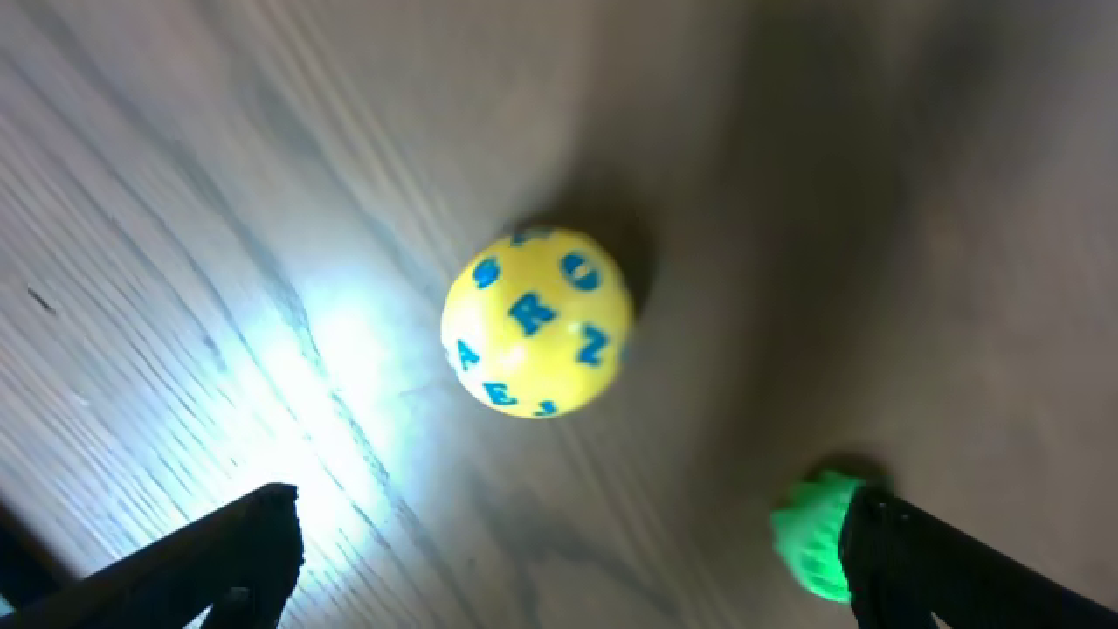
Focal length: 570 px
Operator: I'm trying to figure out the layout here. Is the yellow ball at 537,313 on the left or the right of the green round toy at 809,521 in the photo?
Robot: left
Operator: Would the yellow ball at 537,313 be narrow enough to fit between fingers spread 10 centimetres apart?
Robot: Yes
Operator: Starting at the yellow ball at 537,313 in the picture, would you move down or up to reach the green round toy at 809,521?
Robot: down
